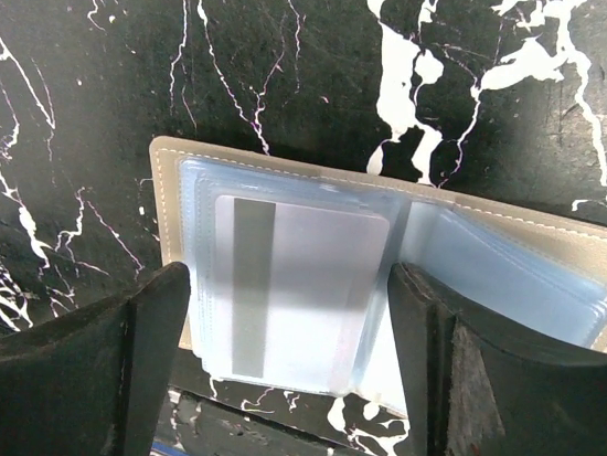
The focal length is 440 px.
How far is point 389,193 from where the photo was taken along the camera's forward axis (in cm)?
13.5

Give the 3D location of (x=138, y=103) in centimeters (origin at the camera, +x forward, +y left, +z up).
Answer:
(15.2, 5.8, 4.4)

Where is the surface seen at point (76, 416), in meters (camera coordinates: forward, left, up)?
(0.075, 0.039, -0.033)

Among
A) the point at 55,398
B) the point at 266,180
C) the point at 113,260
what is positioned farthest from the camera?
the point at 113,260

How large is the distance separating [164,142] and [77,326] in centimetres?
8.6

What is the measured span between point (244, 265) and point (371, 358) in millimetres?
63

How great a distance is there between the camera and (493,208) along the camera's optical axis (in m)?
0.130

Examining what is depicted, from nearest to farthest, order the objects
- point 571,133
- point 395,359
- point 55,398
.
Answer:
point 55,398, point 571,133, point 395,359

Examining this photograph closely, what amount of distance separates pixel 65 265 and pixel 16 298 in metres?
0.059

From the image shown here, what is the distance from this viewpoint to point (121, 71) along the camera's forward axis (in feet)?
0.483

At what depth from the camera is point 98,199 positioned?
18.3 cm

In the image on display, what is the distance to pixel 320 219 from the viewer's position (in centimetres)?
13.8

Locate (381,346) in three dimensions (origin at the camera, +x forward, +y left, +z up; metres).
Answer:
(0.165, -0.030, -0.045)

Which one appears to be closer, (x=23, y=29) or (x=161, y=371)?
(x=161, y=371)

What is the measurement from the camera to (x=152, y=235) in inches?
7.26

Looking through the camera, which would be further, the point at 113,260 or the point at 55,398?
the point at 113,260

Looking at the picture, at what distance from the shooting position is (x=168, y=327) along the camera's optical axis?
12.7 centimetres

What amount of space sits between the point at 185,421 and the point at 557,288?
0.221 meters

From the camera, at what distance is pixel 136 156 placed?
0.165 m

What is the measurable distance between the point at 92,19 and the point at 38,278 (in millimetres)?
148

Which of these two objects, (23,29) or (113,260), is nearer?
(23,29)

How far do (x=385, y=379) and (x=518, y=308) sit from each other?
0.062 m

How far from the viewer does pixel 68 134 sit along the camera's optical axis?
0.170 metres
